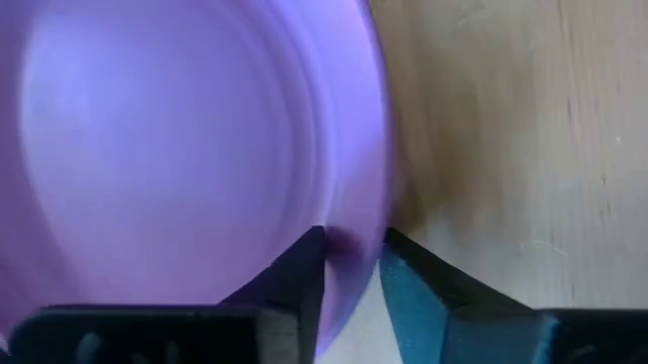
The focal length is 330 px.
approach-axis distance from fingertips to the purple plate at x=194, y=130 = 2 cm
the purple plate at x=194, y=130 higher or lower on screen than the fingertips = higher
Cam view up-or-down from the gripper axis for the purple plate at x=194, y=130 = up
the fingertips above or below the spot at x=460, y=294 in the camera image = above
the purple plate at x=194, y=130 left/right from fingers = left 6 cm
